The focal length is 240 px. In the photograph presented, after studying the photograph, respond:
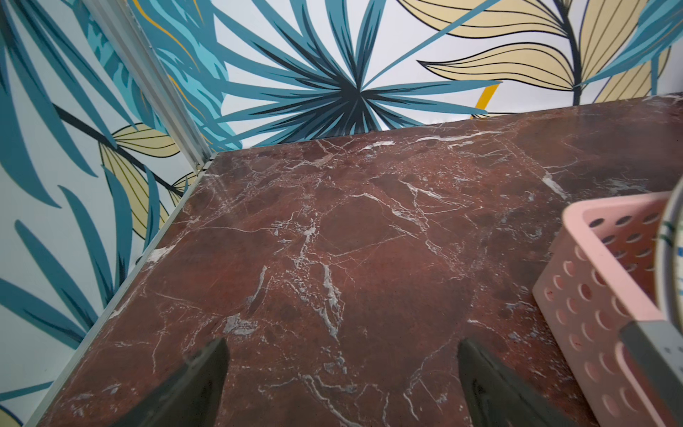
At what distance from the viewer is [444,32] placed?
33.8 cm

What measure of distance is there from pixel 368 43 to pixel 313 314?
1.147 ft

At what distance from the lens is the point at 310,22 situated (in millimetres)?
335

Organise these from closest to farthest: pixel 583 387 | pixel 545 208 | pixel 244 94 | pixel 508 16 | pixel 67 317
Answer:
1. pixel 583 387
2. pixel 545 208
3. pixel 67 317
4. pixel 508 16
5. pixel 244 94

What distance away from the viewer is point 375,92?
39.1cm

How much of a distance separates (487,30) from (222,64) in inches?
15.48

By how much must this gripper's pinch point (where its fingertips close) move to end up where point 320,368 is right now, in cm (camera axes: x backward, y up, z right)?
(-8.3, -5.8, -1.5)

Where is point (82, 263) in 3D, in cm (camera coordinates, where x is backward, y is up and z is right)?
(-28.3, -5.7, -30.6)

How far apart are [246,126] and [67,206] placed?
259mm

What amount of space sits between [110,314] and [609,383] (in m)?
0.385

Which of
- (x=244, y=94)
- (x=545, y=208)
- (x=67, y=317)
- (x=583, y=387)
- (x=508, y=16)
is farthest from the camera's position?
(x=244, y=94)

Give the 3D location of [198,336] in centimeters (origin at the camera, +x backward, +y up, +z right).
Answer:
(-20.9, -10.1, -12.5)

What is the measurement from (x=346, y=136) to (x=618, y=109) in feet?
1.281

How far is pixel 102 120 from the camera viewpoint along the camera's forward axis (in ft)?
1.036

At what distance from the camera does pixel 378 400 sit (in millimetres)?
161

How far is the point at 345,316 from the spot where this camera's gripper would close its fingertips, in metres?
0.110

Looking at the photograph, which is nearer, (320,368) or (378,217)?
(320,368)

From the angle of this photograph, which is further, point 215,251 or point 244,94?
point 244,94

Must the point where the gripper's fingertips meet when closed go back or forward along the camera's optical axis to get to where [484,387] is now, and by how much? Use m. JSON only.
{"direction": "back", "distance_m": 0.018}

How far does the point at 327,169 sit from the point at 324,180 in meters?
0.024

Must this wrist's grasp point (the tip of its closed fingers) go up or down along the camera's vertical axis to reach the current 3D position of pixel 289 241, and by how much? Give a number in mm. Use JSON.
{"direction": "up", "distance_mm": 20}

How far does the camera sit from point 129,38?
0.338m

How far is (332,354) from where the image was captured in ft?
0.601

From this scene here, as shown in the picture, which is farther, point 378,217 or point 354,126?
point 354,126

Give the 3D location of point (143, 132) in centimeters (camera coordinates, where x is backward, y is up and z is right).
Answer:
(-37.4, 11.8, -30.9)

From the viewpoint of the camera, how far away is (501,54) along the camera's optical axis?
35.3 cm

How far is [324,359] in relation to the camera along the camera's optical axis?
182mm
